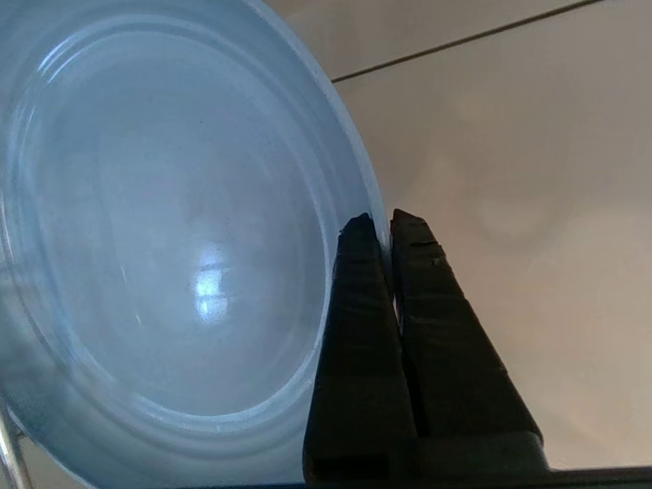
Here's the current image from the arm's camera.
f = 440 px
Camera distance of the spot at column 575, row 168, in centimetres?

25.3 centimetres

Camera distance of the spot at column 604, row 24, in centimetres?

22.3 centimetres

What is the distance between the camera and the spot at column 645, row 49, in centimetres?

21.3 centimetres

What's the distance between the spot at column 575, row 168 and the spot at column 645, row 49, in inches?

2.7 inches

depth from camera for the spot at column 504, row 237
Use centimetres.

29.8 centimetres

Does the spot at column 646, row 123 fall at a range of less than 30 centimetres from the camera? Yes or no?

Yes

